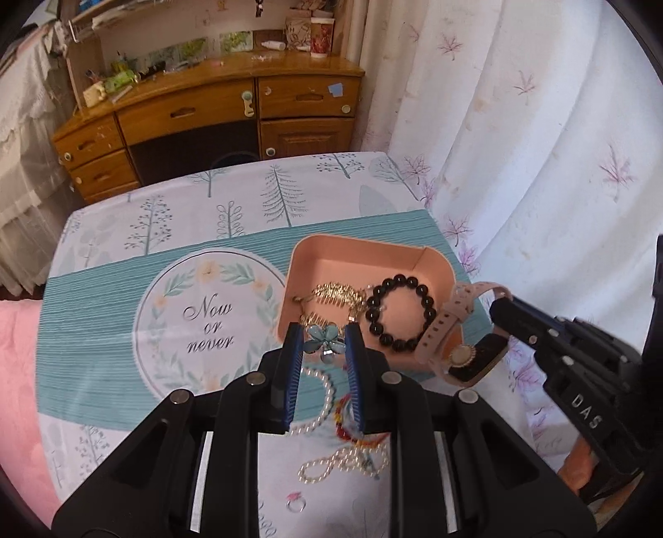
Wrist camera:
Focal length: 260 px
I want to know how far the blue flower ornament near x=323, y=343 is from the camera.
135 mm
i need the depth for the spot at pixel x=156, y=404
193 mm
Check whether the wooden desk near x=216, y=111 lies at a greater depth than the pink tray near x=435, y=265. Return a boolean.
true
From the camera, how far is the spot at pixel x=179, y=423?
55 mm
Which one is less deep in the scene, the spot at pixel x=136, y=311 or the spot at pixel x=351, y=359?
the spot at pixel x=351, y=359
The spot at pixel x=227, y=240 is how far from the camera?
318 mm
